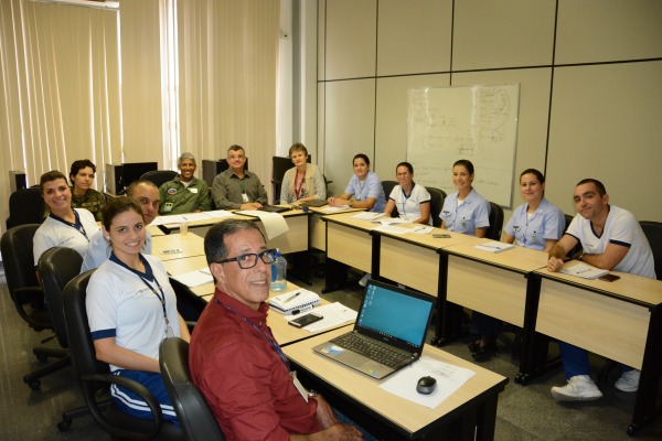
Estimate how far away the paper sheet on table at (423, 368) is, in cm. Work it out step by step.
Endpoints: (379, 386), (475, 373)
True span ≈ 34.0 cm
Span in pixels = √((475 - 379)² + (386 - 373)²) = 97 px
Focal length ≈ 490 px
Distance = focal length · true span / span in pixels = 490 · 34.0 / 97 = 171.8 cm
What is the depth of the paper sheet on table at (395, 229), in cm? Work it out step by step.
Endpoints: (375, 229), (411, 230)
True span ≈ 30.4 cm
Span in pixels = √((411 - 375)² + (230 - 229)²) = 36 px
Distance = focal length · true span / span in pixels = 490 · 30.4 / 36 = 413.8 cm
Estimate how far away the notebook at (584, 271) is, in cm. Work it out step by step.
Endpoints: (564, 264), (606, 274)
True span ≈ 25.5 cm
Span in pixels = √((606 - 564)² + (274 - 264)²) = 43 px
Distance = focal length · true span / span in pixels = 490 · 25.5 / 43 = 290.6 cm
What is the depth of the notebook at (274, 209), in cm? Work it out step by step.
Endpoints: (262, 207), (289, 210)
True span ≈ 27.4 cm
Span in pixels = √((289 - 262)² + (210 - 207)²) = 27 px
Distance = focal length · true span / span in pixels = 490 · 27.4 / 27 = 497.3 cm
